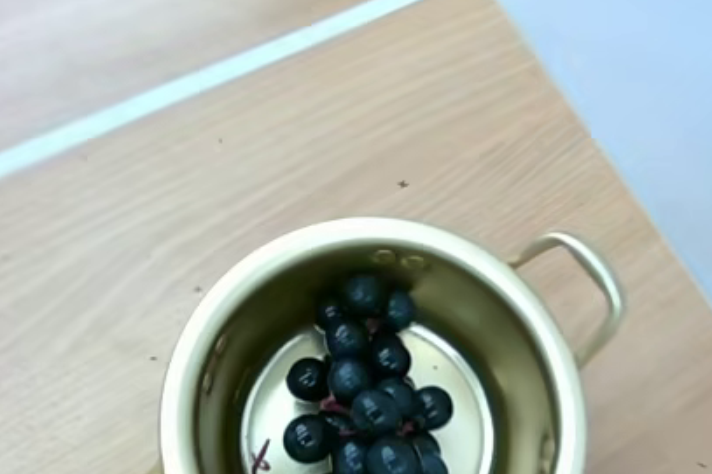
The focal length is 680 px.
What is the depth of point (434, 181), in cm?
37.3
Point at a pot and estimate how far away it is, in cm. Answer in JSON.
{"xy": [487, 341], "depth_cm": 31.9}
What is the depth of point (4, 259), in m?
0.32
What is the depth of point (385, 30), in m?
0.39
